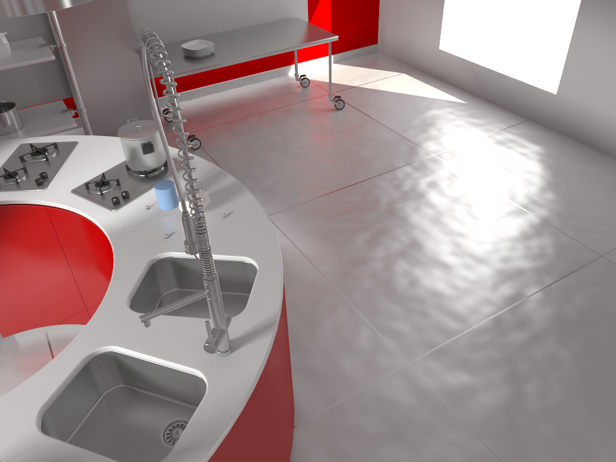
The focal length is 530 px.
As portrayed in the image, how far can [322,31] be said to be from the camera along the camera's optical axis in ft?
15.4

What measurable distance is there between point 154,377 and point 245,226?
69 centimetres

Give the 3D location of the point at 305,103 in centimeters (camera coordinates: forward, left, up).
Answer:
(513, 2, 122)

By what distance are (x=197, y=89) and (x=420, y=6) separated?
2.39m

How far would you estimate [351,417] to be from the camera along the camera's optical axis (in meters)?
2.41

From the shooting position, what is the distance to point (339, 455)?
2.27m

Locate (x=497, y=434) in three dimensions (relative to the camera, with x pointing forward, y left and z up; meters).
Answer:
(2.32, -0.83, -0.88)

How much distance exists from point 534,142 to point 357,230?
190 centimetres

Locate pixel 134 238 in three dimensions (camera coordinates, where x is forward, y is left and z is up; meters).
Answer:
(2.07, 0.67, -0.03)

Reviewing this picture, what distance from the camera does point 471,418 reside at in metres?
2.38

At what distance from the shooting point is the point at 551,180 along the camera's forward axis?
3.91m

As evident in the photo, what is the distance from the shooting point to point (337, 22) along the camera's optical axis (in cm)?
574

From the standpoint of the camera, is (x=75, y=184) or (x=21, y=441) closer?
(x=21, y=441)

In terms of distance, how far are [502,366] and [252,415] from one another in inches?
60.5

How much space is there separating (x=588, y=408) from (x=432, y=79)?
3885 millimetres

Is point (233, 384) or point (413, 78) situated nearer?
point (233, 384)

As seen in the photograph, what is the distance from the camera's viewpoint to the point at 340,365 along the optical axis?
8.67 ft

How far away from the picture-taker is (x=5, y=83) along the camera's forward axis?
163 inches

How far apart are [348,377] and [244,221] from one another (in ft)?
3.21

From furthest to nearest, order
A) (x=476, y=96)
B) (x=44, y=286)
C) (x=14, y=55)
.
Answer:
(x=476, y=96) → (x=14, y=55) → (x=44, y=286)

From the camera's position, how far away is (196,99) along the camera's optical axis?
5.30 metres

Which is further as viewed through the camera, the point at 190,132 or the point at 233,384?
the point at 190,132

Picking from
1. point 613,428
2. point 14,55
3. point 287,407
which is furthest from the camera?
point 14,55
